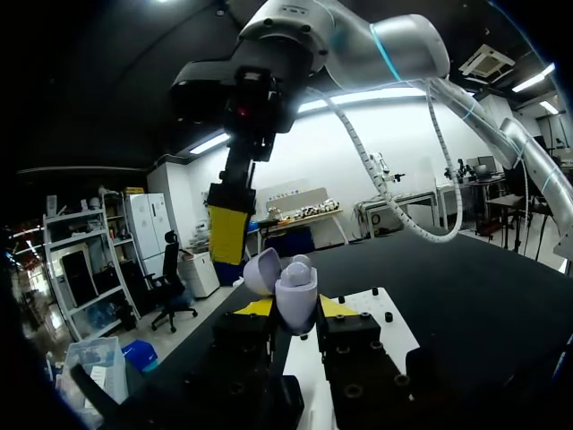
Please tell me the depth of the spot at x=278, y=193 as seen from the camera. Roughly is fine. Around 3.19m
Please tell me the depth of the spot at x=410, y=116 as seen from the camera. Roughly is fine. Around 2.54m
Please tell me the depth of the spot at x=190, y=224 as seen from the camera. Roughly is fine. Around 3.30m
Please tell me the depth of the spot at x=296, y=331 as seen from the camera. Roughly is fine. Around 0.10m
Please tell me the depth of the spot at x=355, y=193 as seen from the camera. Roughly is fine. Around 2.98m
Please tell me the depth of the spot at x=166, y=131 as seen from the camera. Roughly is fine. Around 2.79m
